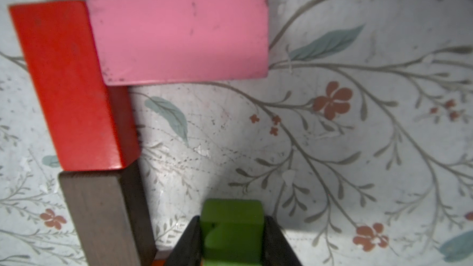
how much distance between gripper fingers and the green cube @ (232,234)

14 millimetres

